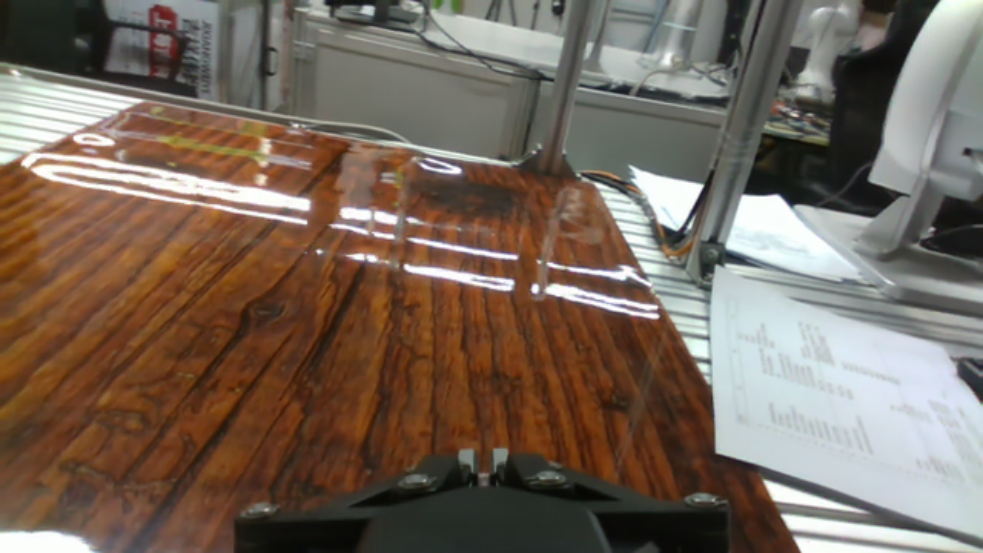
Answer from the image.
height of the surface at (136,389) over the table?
about 0.000 metres
